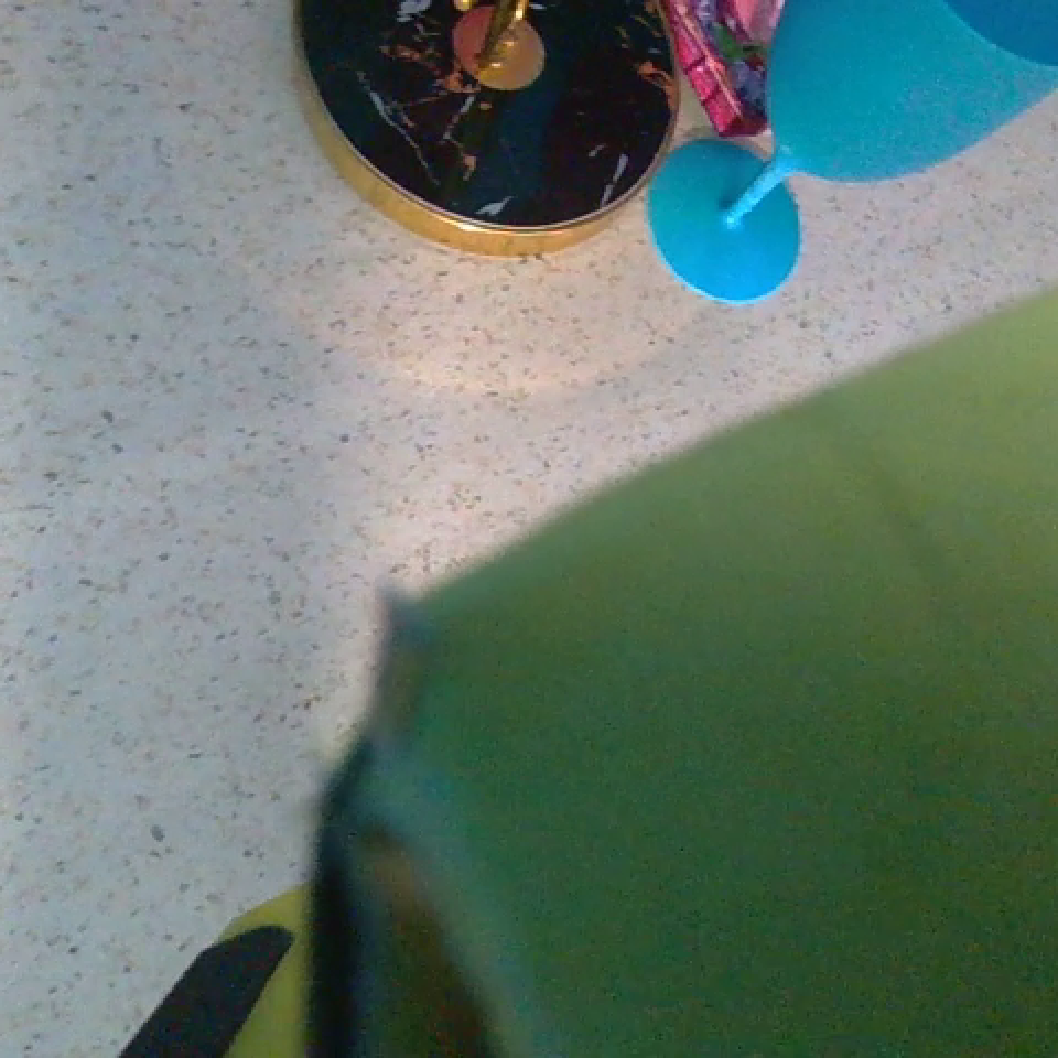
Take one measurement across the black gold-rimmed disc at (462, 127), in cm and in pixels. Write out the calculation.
True size ~ 14.1 cm
Opposite edges: (316, 127), (671, 127)
Size in the image = 671 - 316 = 355 px
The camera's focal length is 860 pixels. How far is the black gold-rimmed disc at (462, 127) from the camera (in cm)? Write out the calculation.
Depth = focal length * true size / size in the image = 860 * 14.1 / 355 = 34.2 cm
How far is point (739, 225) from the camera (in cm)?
37.5
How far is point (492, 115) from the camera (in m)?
0.33
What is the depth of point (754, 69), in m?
0.37
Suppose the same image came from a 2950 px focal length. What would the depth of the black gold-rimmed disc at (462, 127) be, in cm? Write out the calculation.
Depth = focal length * true size / size in the image = 2950 * 14.1 / 355 = 117.2 cm
